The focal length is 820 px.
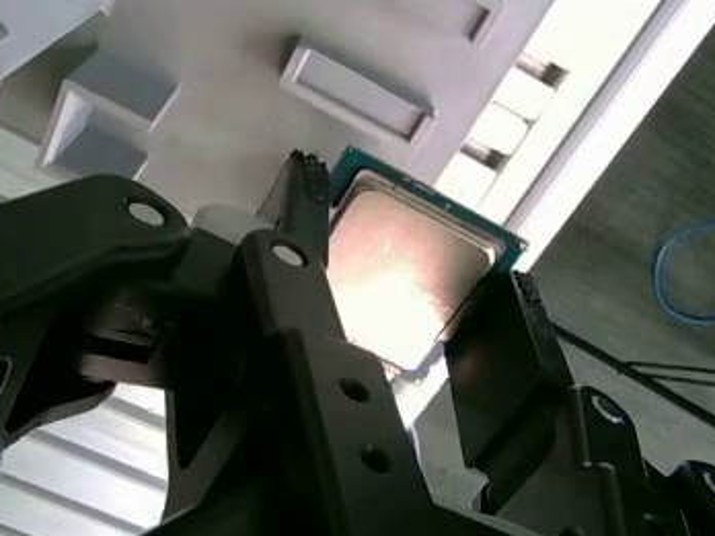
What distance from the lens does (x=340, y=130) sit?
32.5cm

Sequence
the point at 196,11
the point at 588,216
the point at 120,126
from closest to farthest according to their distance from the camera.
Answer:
the point at 196,11, the point at 120,126, the point at 588,216

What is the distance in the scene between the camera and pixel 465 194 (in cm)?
34.3

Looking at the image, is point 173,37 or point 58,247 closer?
point 58,247

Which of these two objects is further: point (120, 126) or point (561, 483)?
point (120, 126)

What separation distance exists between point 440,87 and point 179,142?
0.11 m

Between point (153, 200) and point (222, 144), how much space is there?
0.727 feet

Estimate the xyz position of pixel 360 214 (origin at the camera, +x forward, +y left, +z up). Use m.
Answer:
(0.146, -0.001, 0.009)

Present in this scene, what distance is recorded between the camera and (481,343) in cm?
15.0

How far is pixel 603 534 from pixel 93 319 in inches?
2.68

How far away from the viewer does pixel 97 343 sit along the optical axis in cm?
10.7

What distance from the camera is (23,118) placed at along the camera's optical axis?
1.079 ft

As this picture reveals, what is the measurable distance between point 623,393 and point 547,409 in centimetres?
143.3

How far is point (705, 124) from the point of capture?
1.21 metres

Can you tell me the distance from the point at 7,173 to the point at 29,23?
0.14 metres

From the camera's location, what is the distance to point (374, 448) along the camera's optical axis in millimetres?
82

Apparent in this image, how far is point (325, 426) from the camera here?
0.08 metres

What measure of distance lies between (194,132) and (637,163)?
1.05 metres

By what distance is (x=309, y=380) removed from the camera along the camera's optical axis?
0.283 feet

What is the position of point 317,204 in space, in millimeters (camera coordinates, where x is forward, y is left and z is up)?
(136, 7, 10)

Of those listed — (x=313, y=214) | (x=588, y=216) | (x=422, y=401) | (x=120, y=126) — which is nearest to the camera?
(x=313, y=214)

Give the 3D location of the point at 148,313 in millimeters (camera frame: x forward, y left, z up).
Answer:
(107, 27, -6)

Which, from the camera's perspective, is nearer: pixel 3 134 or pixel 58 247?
pixel 58 247
